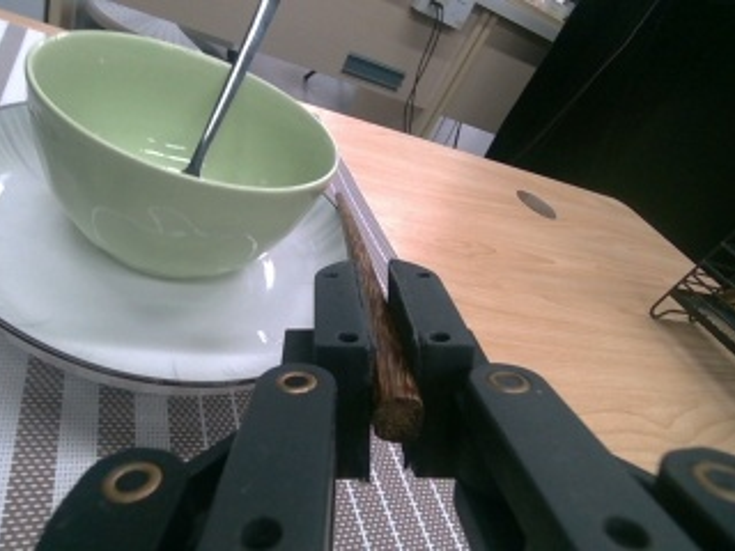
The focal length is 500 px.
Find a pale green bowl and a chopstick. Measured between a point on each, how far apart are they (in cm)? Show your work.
Pale green bowl: at (122, 90), depth ≈ 22.6 cm
Chopstick: at (398, 412), depth ≈ 7.7 cm
Gap across the image ≈ 14.7 cm
Depth gap = 22.6 − 7.7 = 14.9 cm
Total distance = √(gap across the image² + depth gap²) = √(14.7² + 14.9²) = 20.9 cm
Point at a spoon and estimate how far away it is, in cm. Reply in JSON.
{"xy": [228, 86], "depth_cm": 23.6}
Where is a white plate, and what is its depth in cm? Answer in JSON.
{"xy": [143, 331], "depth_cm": 18.8}
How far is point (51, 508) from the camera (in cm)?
13.8
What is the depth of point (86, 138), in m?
0.149
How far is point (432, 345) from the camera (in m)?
0.077
